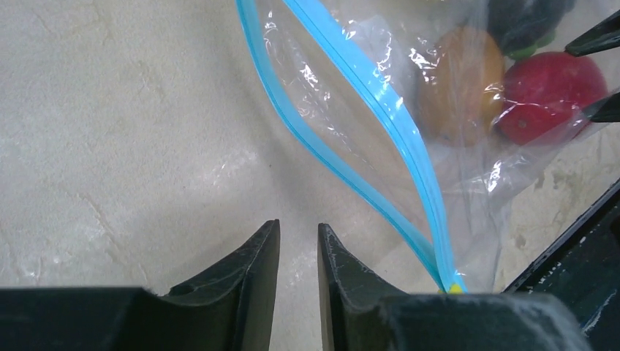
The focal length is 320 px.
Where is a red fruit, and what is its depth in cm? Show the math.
Position in the image: (554, 82)
Edges: (551, 52), (553, 143)
Apparent size = √((553 − 551)² + (143 − 52)²) = 91 px
Actual size ≈ 7.0 cm
Depth = focal length × actual size / apparent size = 320 × 7.0 / 91 = 24.6 cm
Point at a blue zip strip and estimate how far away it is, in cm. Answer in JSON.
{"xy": [300, 128], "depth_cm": 20.9}
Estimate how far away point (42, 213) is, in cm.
16.1
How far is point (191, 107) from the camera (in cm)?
19.1
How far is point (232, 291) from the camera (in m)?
0.072
